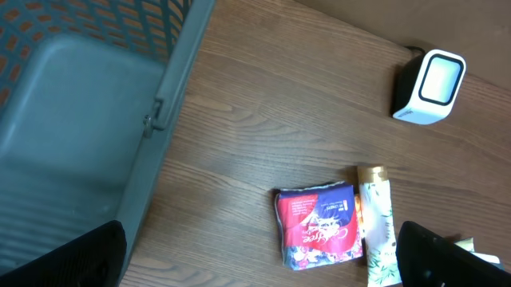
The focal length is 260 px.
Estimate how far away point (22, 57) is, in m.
0.363
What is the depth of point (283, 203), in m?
0.414
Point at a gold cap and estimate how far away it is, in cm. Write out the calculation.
Position in the image: (371, 174)
Opposite edges: (358, 175), (386, 172)
Size in the image = sqrt((386 - 358)^2 + (175 - 172)^2) = 28 px
Physical size: about 4.6 cm
Depth = focal length * physical size / size in the image = 260 * 4.6 / 28 = 42.7 cm
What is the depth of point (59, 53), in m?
0.400
